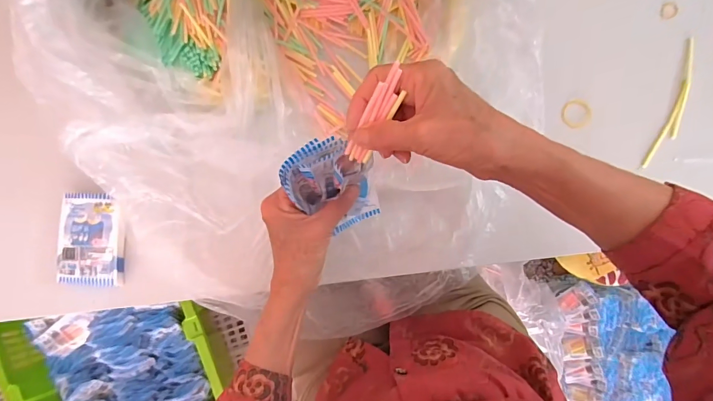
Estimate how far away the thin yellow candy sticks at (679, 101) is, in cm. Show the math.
Edges: (693, 38), (645, 169)
Actual size ≈ 17.2 cm
Size in the image = √((693 - 645)² + (169 - 38)²) = 140 px
Focal length ≈ 370 px
Depth = focal length · actual size / size in the image = 370 · 17.2 / 140 = 45.5 cm
